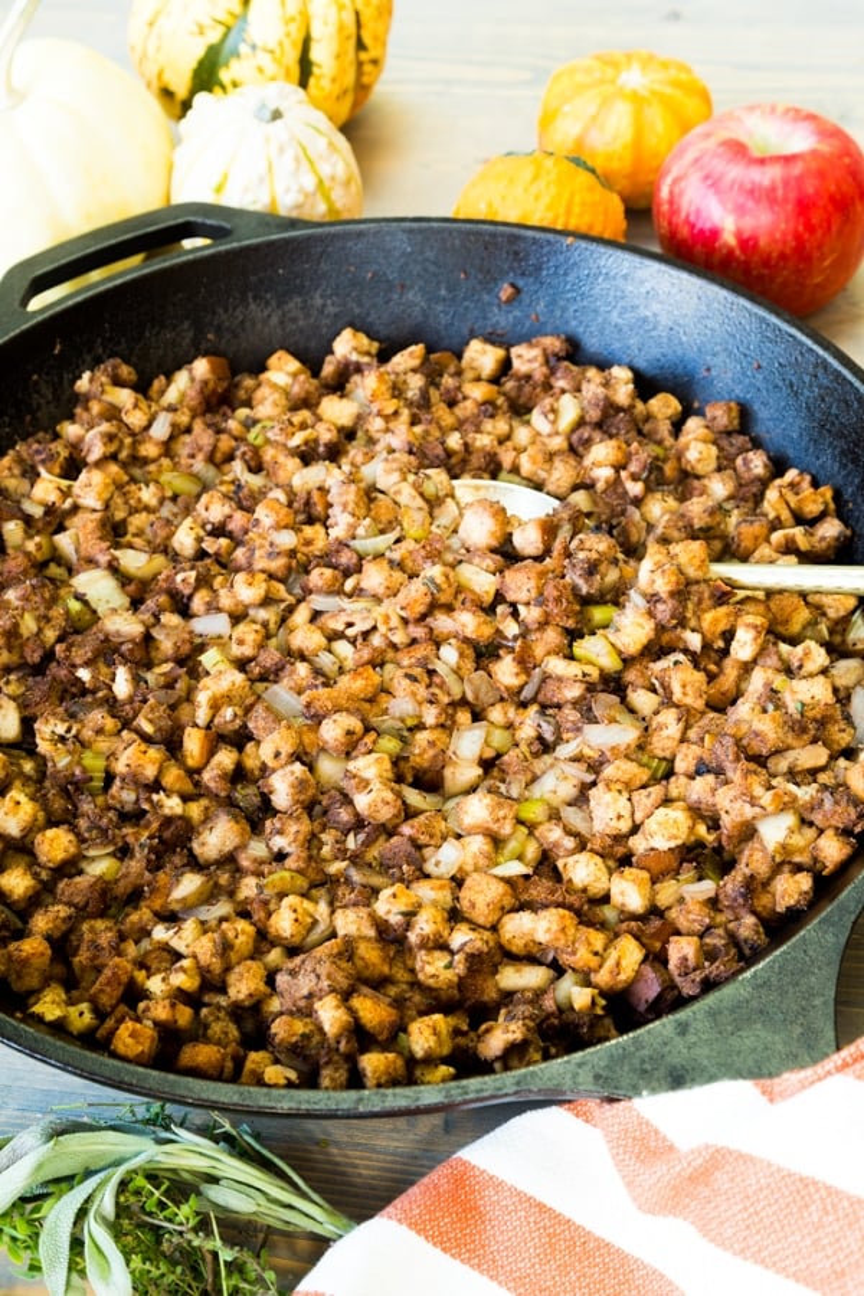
Ignore everything else; how wide is the orange gourd at (622, 115), in cm? Answer in a sentence.

The span of the orange gourd at (622, 115) from edge to edge is 7.2 cm.

Compute the depth of the decorative gourd at (265, 154) in camera coordinates. Give it in cm. Answer in a sentence.

In this image, the depth of the decorative gourd at (265, 154) is roughly 80.5 cm.

Give an estimate of the overall length of the decorative gourd at (265, 154). Give it in cm. Answer in a sentence.

End to end, the decorative gourd at (265, 154) spans about 7.2 cm.

I'd like the distance from the camera to the orange gourd at (622, 115). Give it in cm. Answer in a sentence.

The z-distance from the camera to the orange gourd at (622, 115) is 84.9 cm.

